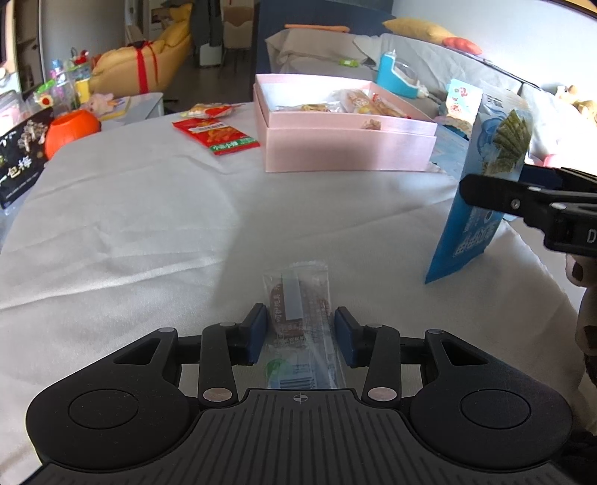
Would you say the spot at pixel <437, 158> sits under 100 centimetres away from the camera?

yes

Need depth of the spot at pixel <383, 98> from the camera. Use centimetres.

38 centimetres

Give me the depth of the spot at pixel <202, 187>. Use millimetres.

257 millimetres

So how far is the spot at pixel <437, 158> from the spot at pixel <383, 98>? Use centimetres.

26 centimetres

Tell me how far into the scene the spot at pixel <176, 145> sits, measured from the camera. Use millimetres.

320 millimetres

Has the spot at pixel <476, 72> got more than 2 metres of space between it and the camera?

no

